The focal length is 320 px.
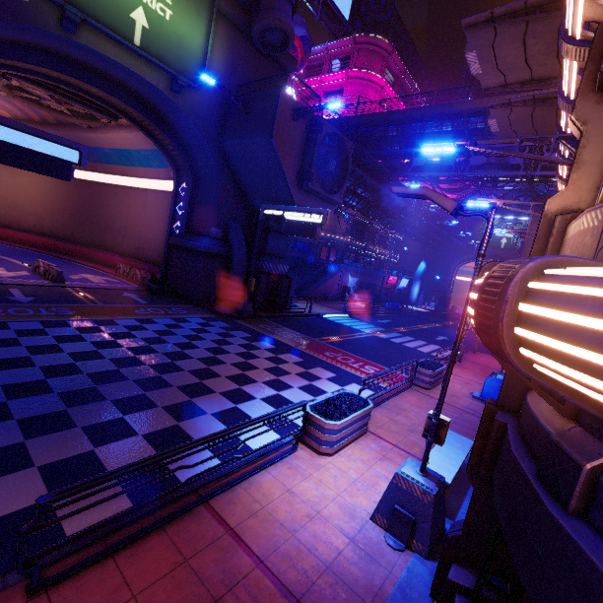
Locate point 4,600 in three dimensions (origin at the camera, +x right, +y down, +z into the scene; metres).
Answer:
(-3.34, 3.37, 3.61)

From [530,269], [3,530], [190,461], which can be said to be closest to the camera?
[530,269]

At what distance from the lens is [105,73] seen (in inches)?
672

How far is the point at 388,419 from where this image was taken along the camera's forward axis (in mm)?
9989

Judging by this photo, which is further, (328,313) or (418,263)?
(418,263)

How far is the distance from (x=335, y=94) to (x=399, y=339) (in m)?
42.3

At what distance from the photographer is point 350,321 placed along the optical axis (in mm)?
27610

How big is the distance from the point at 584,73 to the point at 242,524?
7.75 metres

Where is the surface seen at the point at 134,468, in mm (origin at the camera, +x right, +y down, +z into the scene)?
(-2224, 2227, 4245)

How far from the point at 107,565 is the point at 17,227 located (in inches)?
1625

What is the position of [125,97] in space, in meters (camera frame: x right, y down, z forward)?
(-10.22, -11.90, 18.37)

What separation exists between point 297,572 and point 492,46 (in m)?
15.3

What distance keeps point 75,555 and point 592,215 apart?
23.0 ft

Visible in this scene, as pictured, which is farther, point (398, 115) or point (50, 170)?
point (398, 115)

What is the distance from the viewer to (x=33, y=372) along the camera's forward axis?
886 cm

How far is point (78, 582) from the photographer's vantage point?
3918 millimetres

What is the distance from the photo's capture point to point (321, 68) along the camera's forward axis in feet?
164

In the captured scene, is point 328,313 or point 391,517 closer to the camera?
point 391,517

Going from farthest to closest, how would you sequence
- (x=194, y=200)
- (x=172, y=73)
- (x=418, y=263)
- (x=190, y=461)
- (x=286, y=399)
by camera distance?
(x=418, y=263) → (x=194, y=200) → (x=172, y=73) → (x=286, y=399) → (x=190, y=461)

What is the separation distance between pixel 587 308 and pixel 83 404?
379 inches

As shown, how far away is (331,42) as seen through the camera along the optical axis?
47231 mm

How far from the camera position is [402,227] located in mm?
39559

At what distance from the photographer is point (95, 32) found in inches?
578
